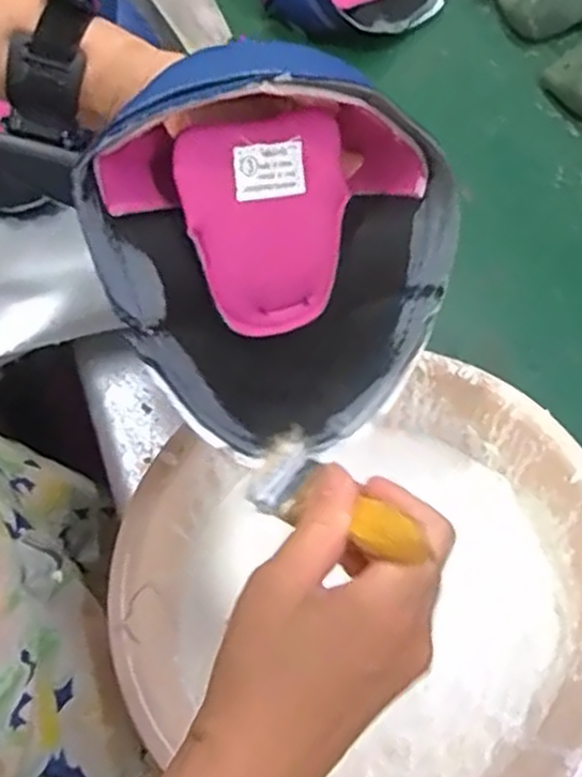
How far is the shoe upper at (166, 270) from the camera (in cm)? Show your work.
Opposite edges: (254, 40), (254, 459)
Physical size ≈ 21.6 cm
Apparent size = 459 - 40 = 419 px
Focal length ≈ 790 px
Depth = focal length × physical size / apparent size = 790 × 21.6 / 419 = 40.7 cm
